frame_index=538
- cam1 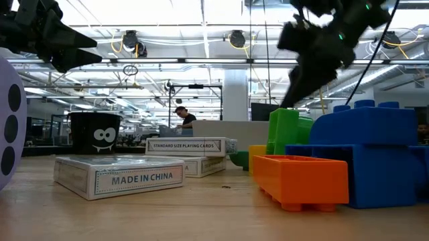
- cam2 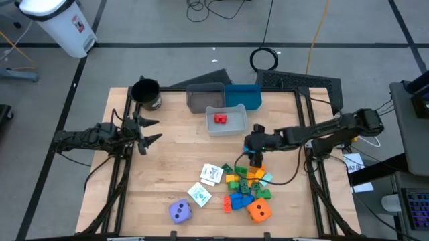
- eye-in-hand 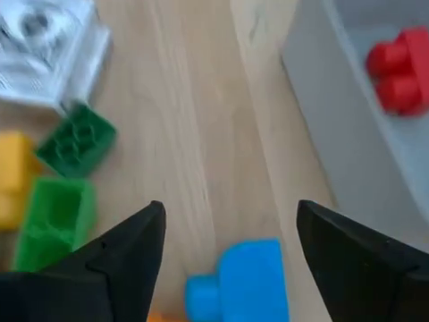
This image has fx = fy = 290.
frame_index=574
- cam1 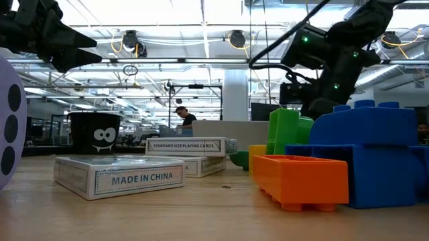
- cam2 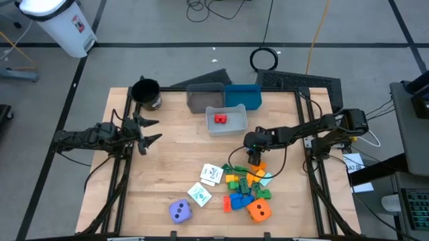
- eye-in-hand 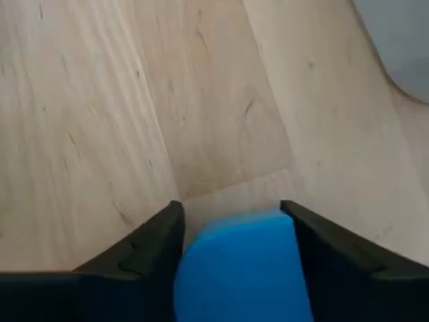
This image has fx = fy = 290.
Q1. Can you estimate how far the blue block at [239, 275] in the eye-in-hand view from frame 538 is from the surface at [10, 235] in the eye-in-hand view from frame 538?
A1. 151 millimetres

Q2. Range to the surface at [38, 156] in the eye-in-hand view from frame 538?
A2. 185 millimetres

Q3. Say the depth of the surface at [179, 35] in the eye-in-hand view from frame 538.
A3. 251 millimetres

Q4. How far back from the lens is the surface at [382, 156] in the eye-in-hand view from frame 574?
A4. 117 millimetres

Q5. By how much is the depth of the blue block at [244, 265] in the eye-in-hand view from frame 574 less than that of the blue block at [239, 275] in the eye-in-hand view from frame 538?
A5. 77 millimetres

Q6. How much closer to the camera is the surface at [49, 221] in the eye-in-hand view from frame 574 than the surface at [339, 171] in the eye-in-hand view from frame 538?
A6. 93 millimetres

